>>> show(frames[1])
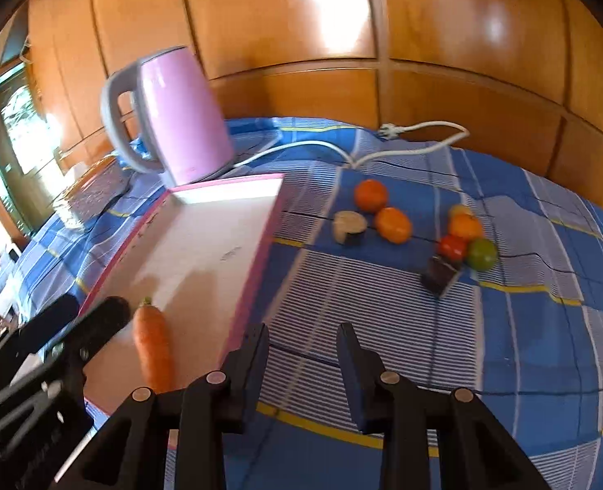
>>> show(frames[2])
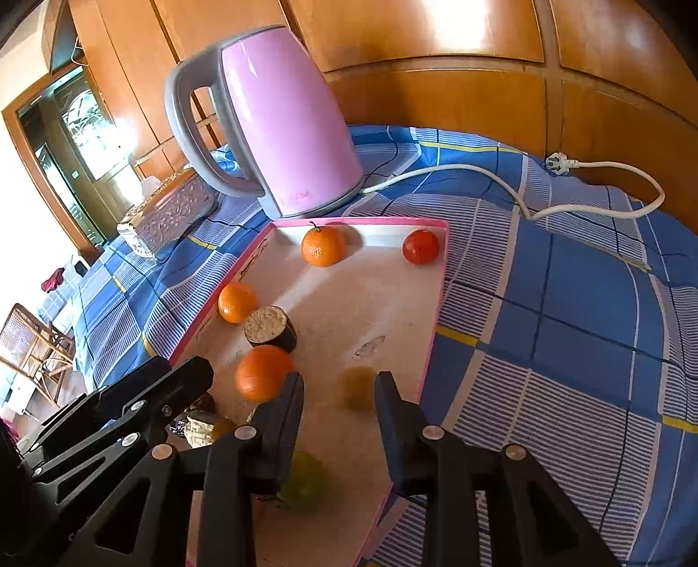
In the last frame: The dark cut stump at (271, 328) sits 19.1cm from the camera.
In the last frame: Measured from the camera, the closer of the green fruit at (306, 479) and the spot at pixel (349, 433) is the green fruit at (306, 479).
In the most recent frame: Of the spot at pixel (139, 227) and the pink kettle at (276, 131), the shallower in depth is the pink kettle at (276, 131).
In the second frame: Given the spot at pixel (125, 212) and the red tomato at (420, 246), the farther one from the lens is the spot at pixel (125, 212).
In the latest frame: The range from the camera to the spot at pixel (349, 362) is 18.7cm.
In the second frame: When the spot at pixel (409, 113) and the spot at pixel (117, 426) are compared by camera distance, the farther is the spot at pixel (409, 113).
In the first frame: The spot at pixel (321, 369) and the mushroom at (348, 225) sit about 13.5cm from each other.
